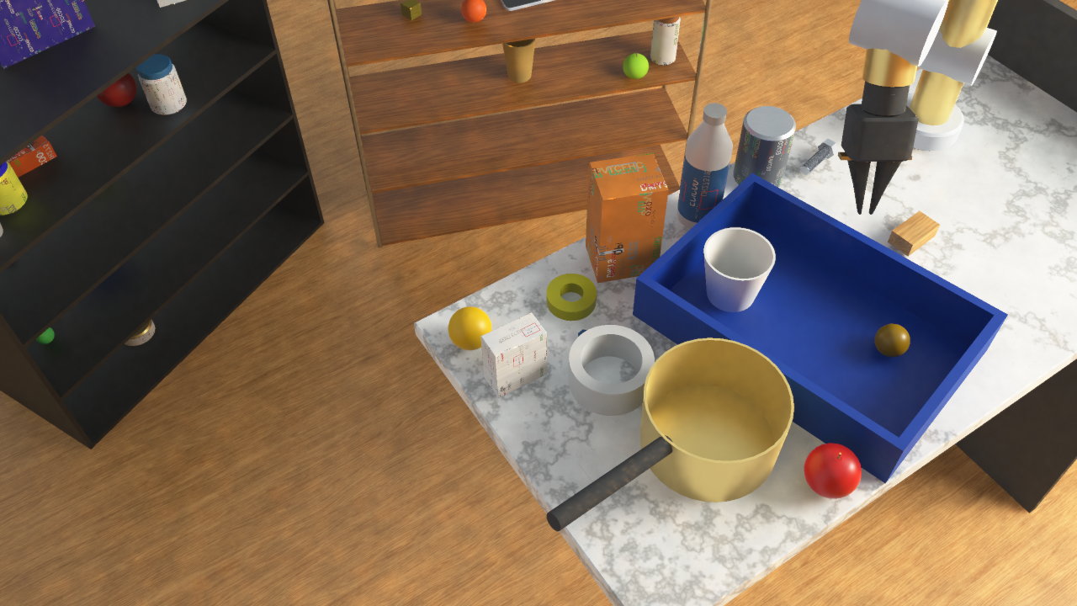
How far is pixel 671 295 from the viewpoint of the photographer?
123.5 centimetres

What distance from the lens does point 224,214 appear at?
93.53 inches

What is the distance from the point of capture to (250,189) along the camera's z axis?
2.428 meters

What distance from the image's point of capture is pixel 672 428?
3.921 ft

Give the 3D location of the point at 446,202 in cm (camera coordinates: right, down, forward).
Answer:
(-25.0, -27.3, 265.8)

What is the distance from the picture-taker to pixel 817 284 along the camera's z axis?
133.8 cm

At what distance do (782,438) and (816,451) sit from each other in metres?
0.068

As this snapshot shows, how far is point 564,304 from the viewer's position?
1.300 meters

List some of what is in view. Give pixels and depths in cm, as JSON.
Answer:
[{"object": "cup", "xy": [738, 263], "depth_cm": 132.8}]

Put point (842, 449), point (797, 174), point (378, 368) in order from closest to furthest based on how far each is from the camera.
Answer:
point (842, 449)
point (797, 174)
point (378, 368)

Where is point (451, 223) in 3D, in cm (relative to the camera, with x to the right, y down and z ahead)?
(-23.2, -21.2, 260.9)

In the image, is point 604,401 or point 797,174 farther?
point 797,174

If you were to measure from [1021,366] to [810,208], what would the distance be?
0.335 metres

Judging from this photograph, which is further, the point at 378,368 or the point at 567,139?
the point at 567,139

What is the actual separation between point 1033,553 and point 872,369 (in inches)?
41.80

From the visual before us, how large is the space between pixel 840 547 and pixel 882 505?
0.143 m

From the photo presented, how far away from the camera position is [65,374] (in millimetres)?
2083

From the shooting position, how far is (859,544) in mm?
2032
